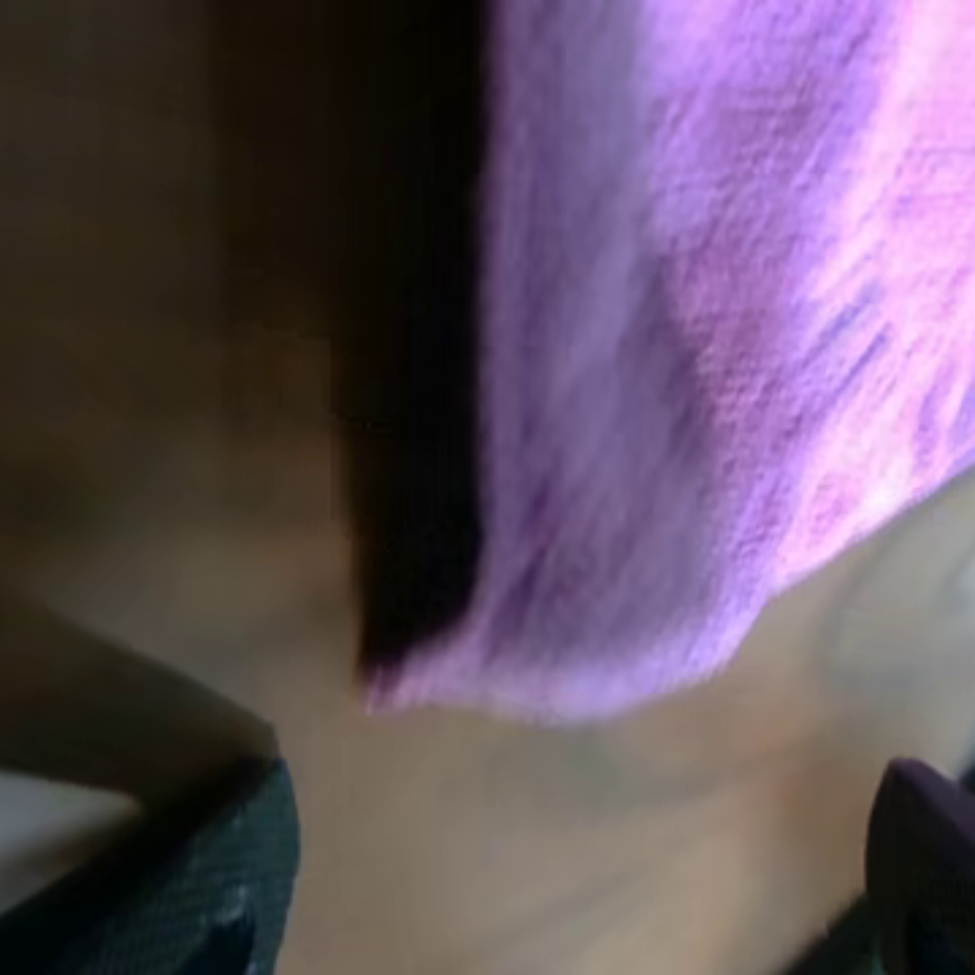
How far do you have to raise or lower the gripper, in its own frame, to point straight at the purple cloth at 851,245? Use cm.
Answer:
A correction of 4.8 cm up.
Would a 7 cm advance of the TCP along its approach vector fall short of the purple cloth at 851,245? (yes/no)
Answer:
no
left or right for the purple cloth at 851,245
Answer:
Should be right.
